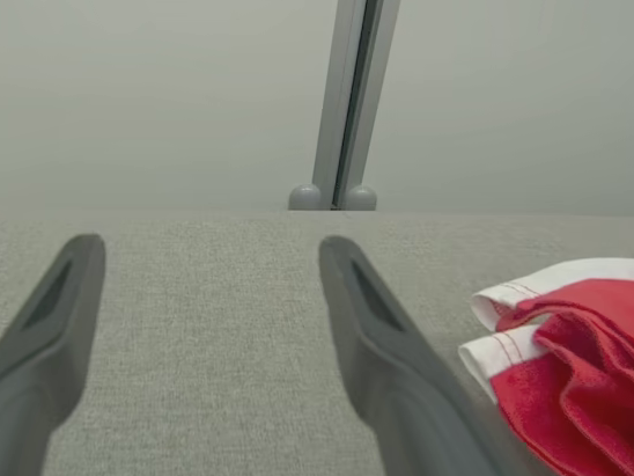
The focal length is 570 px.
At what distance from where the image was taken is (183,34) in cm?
59.0

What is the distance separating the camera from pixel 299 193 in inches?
28.11

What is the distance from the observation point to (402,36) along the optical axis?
638mm

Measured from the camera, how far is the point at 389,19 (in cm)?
62.6

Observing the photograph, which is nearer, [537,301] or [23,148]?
[537,301]

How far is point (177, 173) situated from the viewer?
2.212 ft

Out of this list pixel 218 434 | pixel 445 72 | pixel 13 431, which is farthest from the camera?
pixel 445 72

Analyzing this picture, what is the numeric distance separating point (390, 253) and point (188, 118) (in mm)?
366

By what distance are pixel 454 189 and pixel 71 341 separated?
0.711 m

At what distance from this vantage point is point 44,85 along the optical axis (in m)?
0.590

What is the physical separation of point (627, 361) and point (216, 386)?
0.150 m

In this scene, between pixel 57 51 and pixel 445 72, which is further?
pixel 445 72

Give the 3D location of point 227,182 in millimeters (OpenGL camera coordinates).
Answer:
(-109, 68, -693)

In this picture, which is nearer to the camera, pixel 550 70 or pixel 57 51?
pixel 57 51

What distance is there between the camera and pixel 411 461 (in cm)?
7.1

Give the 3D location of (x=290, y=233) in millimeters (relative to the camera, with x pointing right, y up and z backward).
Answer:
(-17, 3, -376)

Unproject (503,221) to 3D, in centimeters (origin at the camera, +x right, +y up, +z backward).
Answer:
(13.4, 1.2, -43.4)

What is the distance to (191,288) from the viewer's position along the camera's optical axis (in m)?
0.303

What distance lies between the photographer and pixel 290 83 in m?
0.641

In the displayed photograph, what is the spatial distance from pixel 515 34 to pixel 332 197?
27.6cm

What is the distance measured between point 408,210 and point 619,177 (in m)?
0.270

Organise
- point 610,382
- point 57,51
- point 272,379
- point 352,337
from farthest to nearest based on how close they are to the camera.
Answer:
point 57,51 > point 272,379 > point 610,382 > point 352,337

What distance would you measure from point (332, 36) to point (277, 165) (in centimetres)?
16.3
